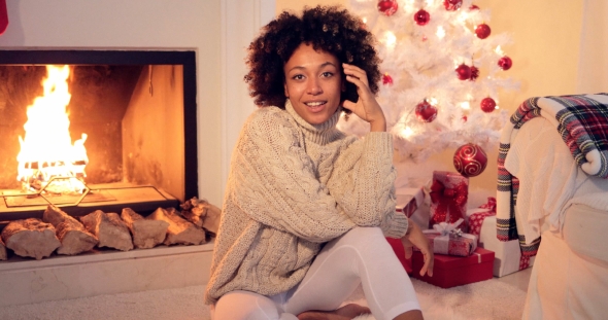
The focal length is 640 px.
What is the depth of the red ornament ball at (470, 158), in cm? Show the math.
Opposite edges: (469, 143), (468, 177)
Real span ~ 15.3 cm
Apparent span = sqrt((469 - 468)**2 + (177 - 143)**2) = 34 px
Depth = focal length * real span / apparent span = 640 * 15.3 / 34 = 288.0 cm
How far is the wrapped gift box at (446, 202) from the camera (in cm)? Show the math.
Opposite edges: (448, 171), (448, 222)
Real span ~ 21.5 cm
Apparent span = 222 - 171 = 51 px
Depth = focal length * real span / apparent span = 640 * 21.5 / 51 = 269.8 cm
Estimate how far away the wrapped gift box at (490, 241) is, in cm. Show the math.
Opposite edges: (475, 208), (507, 275)
Real span ~ 30.0 cm
Apparent span = sqrt((507 - 475)**2 + (275 - 208)**2) = 74 px
Depth = focal length * real span / apparent span = 640 * 30.0 / 74 = 259.5 cm
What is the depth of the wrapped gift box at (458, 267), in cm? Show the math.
Opposite edges: (412, 271), (494, 264)
Real span ~ 30.9 cm
Apparent span = sqrt((494 - 412)**2 + (271 - 264)**2) = 82 px
Depth = focal length * real span / apparent span = 640 * 30.9 / 82 = 241.2 cm
